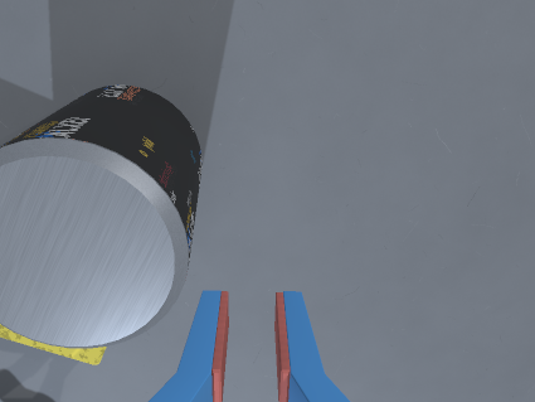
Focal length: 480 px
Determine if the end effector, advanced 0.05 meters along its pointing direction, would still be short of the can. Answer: nope
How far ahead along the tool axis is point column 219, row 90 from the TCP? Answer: 0.148 meters
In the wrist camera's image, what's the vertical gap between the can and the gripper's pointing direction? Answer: up: 0.007 meters
